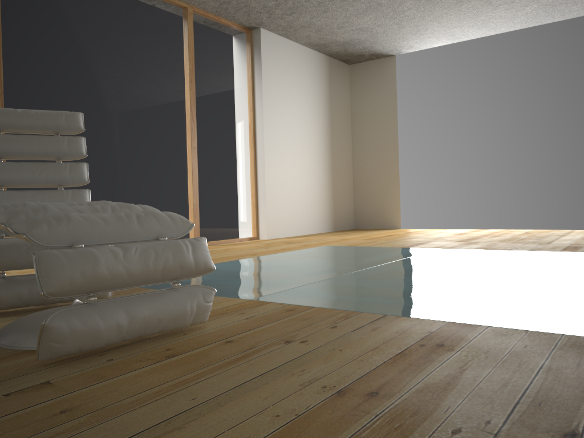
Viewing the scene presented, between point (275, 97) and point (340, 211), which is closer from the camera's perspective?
point (275, 97)

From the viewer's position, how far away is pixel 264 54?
19.3 ft

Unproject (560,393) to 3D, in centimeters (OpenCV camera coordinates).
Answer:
(55, 39, 103)

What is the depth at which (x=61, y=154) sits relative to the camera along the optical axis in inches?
108

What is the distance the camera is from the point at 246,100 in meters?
5.83

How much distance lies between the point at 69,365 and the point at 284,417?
2.22ft

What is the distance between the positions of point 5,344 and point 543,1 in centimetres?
577

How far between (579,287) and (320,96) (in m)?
5.09

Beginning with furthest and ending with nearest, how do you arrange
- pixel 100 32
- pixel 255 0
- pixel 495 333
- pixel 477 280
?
pixel 255 0 > pixel 100 32 > pixel 477 280 > pixel 495 333

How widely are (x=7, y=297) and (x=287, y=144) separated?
4493mm

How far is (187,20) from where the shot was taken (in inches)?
200

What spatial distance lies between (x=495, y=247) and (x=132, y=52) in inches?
140

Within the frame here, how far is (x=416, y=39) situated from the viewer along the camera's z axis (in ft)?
21.1

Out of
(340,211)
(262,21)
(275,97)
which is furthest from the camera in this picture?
(340,211)

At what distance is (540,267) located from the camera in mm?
2844

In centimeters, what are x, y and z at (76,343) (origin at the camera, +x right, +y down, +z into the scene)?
(-57, 37, 134)

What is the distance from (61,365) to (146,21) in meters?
4.05

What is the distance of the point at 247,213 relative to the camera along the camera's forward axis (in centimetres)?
579

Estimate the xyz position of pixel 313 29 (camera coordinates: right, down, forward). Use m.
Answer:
(0.26, -2.05, 5.97)

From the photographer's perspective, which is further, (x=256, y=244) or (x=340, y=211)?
(x=340, y=211)

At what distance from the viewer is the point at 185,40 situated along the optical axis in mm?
5081

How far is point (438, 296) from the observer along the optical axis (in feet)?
6.85
